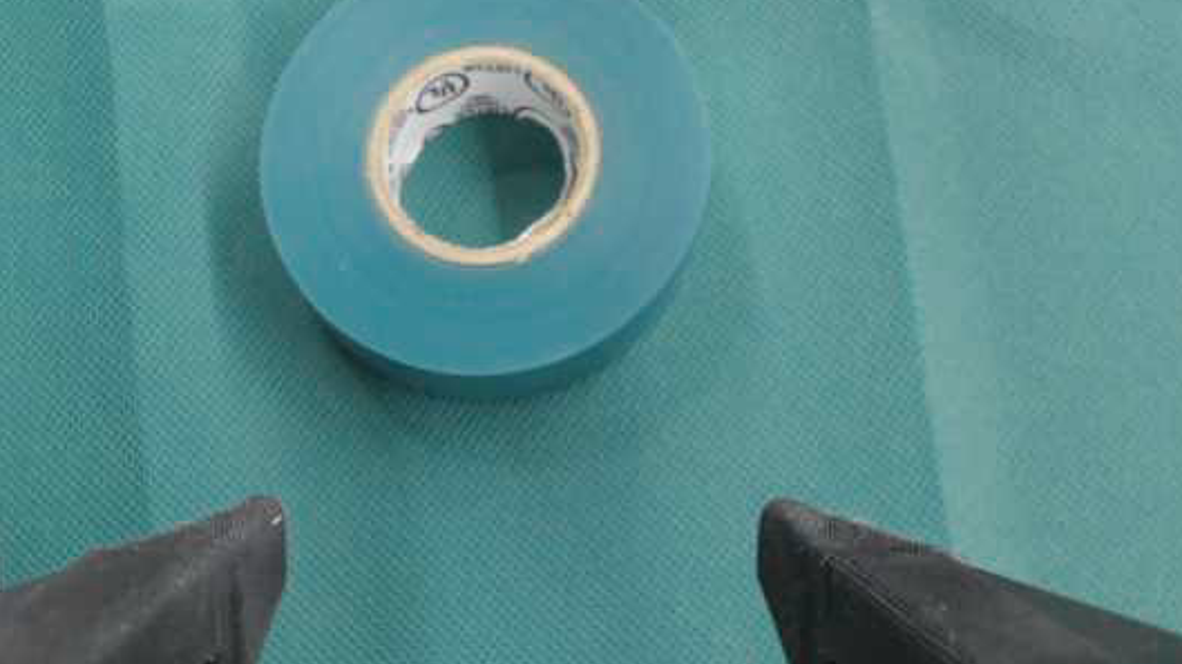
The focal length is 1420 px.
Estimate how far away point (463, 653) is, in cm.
22.9
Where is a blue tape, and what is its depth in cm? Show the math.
Location: (454, 329)
Endpoints: (284, 73), (680, 264)
Size in pixels = √((680 − 284)² + (264 − 73)²) = 440 px
Actual size ≈ 7.2 cm
Depth = focal length × actual size ÷ size in pixels = 1420 × 7.2 ÷ 440 = 23.2 cm
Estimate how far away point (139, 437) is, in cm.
23.9
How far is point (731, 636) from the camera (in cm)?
22.7
